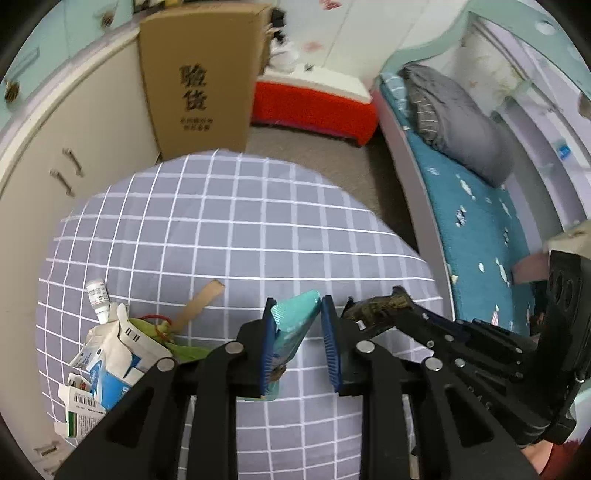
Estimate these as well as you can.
The range from the camera to point (191, 120) is 79.0 cm.
In terms of distance to the camera, between point (390, 106) and point (233, 333) the larger belongs to point (390, 106).
The offset in depth of point (379, 222) relative to point (230, 384) is 26.2 cm.
